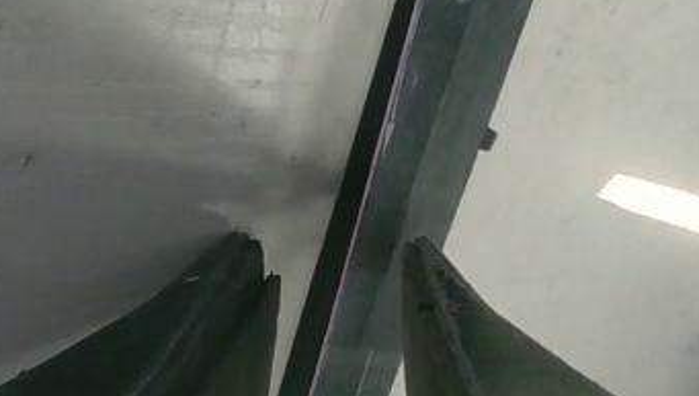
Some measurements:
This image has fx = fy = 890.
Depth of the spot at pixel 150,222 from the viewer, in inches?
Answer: Maybe 5.3 inches.
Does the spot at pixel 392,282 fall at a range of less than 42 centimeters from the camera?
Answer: Yes
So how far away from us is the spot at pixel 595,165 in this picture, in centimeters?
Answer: Around 22.5 centimeters.
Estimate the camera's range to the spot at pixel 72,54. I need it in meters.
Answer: It's about 0.110 meters away.
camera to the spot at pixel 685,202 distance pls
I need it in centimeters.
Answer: It's about 28.2 centimeters away.
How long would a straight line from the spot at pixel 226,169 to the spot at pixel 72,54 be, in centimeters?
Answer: Close to 3.5 centimeters.
